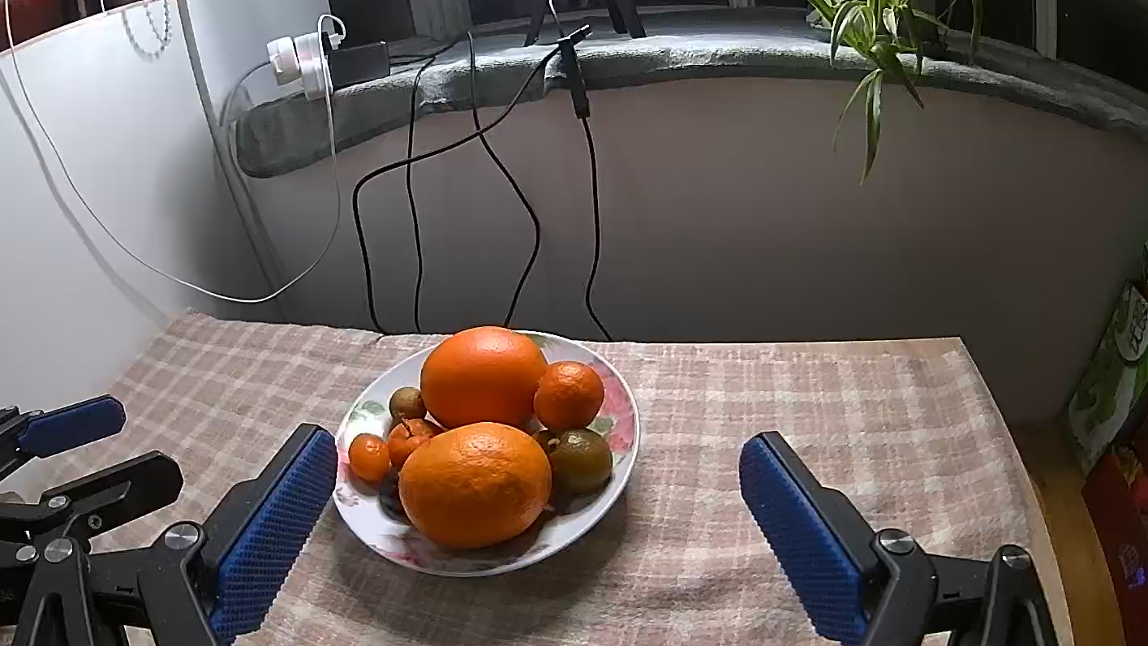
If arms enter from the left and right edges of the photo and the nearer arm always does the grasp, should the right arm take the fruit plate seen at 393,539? no
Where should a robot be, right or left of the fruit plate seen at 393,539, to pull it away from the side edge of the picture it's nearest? right
